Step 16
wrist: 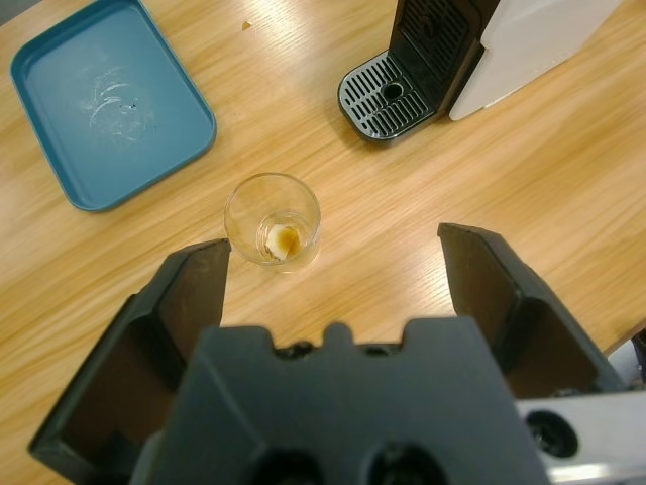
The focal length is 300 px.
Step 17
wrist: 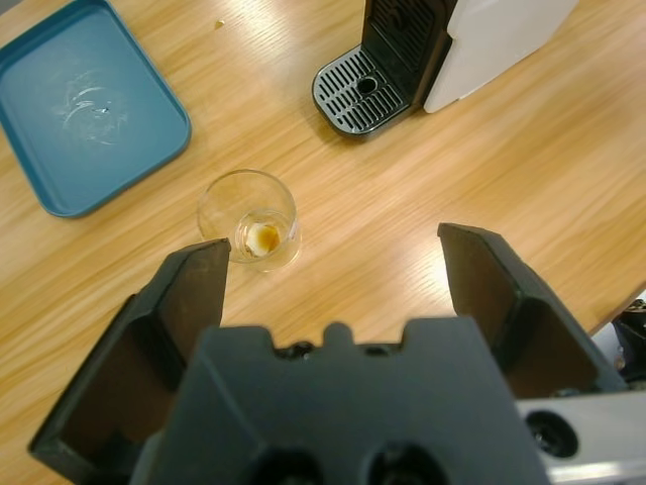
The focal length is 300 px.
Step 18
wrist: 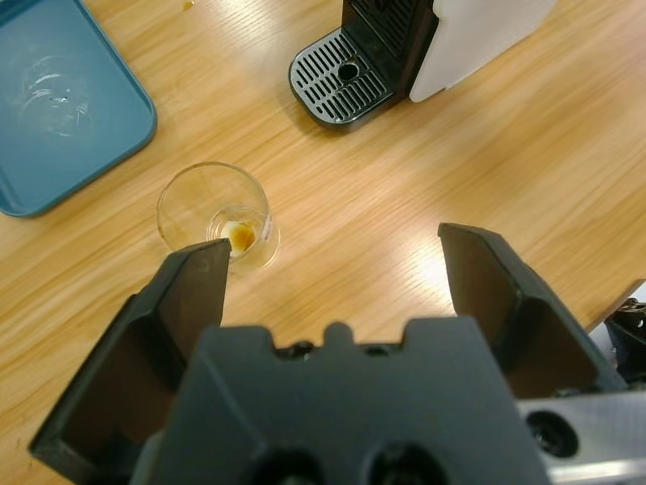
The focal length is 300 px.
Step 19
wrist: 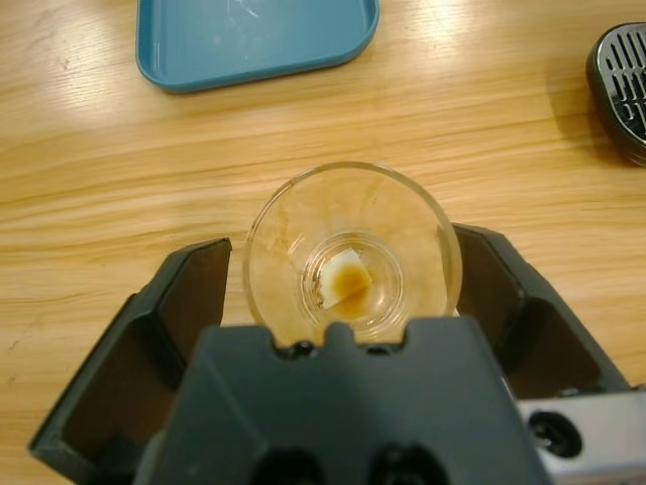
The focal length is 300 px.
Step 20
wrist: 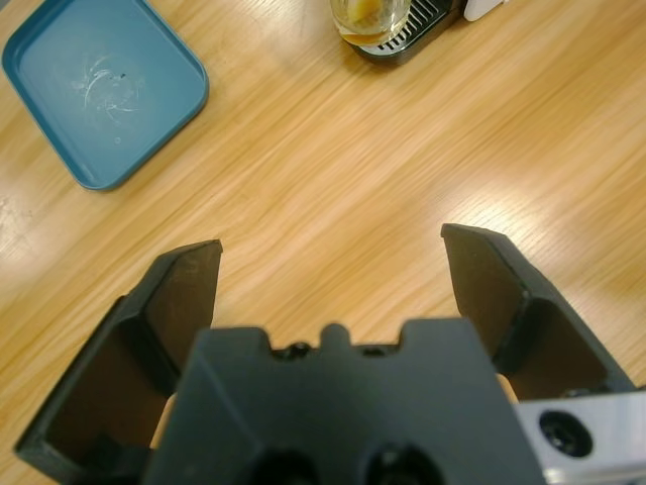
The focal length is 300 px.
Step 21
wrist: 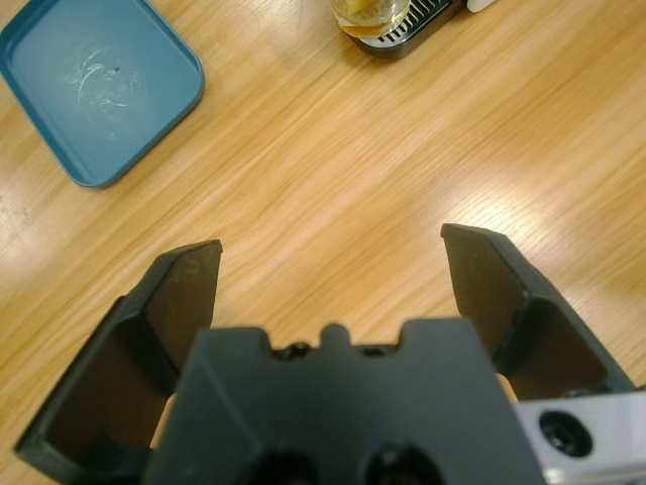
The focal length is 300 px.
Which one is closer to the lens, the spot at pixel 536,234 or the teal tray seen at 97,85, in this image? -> The spot at pixel 536,234.
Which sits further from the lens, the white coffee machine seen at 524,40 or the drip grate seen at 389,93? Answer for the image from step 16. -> The drip grate.
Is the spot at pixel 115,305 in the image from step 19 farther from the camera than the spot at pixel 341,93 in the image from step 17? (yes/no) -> No.
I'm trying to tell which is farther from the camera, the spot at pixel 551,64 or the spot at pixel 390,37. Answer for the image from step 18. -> The spot at pixel 551,64.
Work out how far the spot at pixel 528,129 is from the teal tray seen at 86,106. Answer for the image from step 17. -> 473 millimeters.
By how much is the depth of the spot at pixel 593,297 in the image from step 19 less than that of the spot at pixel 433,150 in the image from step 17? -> 149 millimeters.
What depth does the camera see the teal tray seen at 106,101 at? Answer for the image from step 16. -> 322 millimeters.
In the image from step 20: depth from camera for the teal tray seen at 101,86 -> 307 millimeters.
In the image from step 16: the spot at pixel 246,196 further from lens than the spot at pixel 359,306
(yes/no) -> No.
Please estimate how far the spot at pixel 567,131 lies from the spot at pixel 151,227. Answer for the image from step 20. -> 388 millimeters.
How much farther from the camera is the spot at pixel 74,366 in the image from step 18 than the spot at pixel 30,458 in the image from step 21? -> 207 millimeters.
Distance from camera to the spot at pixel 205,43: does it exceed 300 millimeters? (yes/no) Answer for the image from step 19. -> No.
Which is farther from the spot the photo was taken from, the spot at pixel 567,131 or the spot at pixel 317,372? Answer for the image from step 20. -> The spot at pixel 567,131.
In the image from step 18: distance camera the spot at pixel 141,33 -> 296 millimeters.
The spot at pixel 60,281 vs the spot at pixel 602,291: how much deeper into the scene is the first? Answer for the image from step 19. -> 32 millimeters.
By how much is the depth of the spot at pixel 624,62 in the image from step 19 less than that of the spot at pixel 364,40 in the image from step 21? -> 88 millimeters.
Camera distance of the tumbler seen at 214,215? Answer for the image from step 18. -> 275 millimeters.
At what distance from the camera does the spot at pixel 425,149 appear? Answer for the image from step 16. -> 313 millimeters.
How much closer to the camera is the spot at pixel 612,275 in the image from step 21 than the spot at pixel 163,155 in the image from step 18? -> 42 millimeters.
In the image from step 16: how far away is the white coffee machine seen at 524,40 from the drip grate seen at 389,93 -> 115 millimeters.
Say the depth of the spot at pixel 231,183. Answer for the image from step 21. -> 280 millimeters.
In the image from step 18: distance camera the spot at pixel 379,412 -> 44 millimeters.
